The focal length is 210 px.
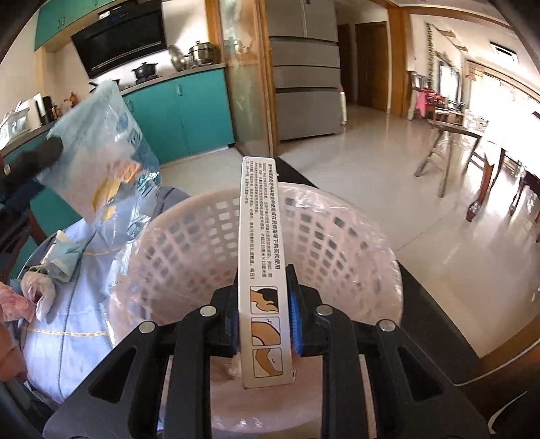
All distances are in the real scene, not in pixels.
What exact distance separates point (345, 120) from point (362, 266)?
8.851 ft

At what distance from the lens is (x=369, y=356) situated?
0.200ft

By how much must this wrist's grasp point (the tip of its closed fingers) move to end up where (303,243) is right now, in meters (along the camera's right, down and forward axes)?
(0.052, -0.001, 0.168)

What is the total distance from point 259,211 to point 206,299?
233mm

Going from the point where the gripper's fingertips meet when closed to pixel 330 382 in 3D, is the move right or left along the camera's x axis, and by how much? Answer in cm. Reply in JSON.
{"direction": "right", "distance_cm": 1.7}

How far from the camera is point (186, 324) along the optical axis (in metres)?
0.068

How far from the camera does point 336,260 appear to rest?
0.841ft

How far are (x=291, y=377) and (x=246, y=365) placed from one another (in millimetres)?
21

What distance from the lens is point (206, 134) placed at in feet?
5.438

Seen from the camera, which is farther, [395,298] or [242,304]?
[395,298]

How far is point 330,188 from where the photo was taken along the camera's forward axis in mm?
1184

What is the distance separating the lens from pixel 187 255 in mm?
268

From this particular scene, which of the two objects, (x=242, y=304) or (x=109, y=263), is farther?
(x=109, y=263)

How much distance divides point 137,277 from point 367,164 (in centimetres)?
160.4

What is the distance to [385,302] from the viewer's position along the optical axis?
0.469 feet

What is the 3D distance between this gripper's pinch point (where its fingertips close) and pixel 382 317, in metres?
0.102

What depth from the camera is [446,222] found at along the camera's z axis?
84.4cm

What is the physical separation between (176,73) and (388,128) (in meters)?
2.575

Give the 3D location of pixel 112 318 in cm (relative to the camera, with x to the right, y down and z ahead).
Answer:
(-13.5, 8.7, 12.8)

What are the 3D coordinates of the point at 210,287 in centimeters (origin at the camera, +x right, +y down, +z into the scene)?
(-8.5, 10.3, 29.6)

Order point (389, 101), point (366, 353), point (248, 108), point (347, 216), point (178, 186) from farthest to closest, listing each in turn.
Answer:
point (389, 101)
point (178, 186)
point (248, 108)
point (347, 216)
point (366, 353)

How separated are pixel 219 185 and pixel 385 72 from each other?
4.063 m

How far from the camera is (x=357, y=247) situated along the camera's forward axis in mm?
215

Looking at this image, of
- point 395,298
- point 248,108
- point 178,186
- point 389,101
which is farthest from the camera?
point 389,101

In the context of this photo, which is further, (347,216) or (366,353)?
(347,216)

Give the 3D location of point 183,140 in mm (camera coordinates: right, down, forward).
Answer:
(-719, -677, 1602)

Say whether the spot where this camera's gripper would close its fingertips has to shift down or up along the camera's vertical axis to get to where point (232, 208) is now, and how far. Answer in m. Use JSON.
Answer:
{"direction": "up", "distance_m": 0.052}
